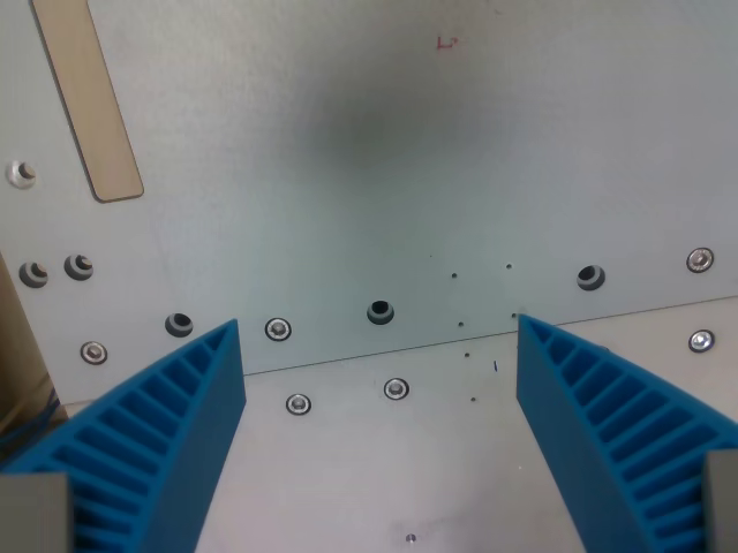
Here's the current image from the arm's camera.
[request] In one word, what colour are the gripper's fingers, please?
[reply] Blue
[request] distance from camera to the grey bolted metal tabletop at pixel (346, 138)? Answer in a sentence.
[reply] By my estimate, the grey bolted metal tabletop at pixel (346, 138) is 42.9 cm from the camera.
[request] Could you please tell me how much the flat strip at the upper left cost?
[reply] Sorry, I can't tell its price.
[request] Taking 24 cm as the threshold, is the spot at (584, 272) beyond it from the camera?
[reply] Yes
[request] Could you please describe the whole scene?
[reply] The camera looks down on a pale surface made of panels, with bolts and holes along the seam between them. Two blue ribbed gripper fingers reach in from the lower left and lower right. A flat tan strip lies at the upper left, and there is a small red mark near the top.
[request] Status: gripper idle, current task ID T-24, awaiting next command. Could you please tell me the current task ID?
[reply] The current task ID is T-24.
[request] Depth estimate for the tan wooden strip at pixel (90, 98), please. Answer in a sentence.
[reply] The distance between the lens and the tan wooden strip at pixel (90, 98) is 41.5 cm.
